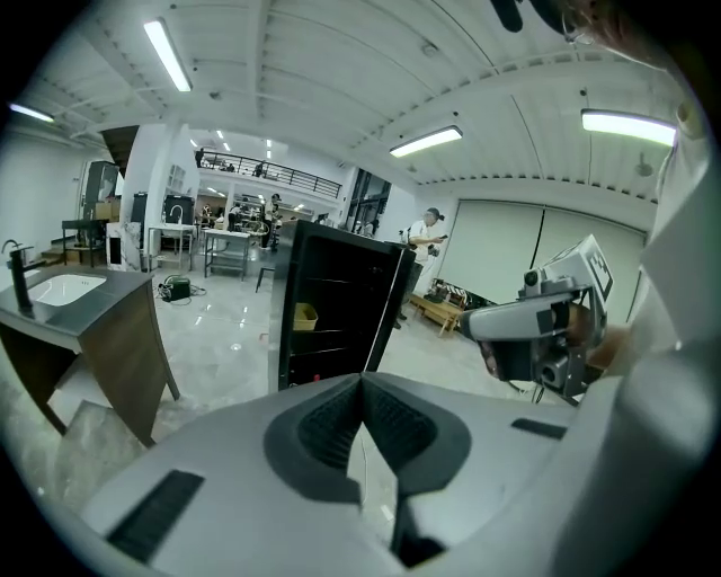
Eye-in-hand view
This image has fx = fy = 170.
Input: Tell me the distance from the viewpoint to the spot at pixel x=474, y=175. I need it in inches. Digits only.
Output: 98.8
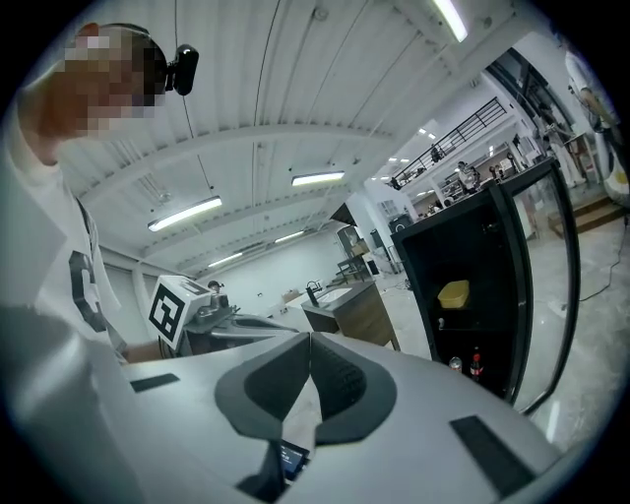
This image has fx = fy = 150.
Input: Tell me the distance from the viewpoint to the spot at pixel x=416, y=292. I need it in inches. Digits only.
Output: 19.5
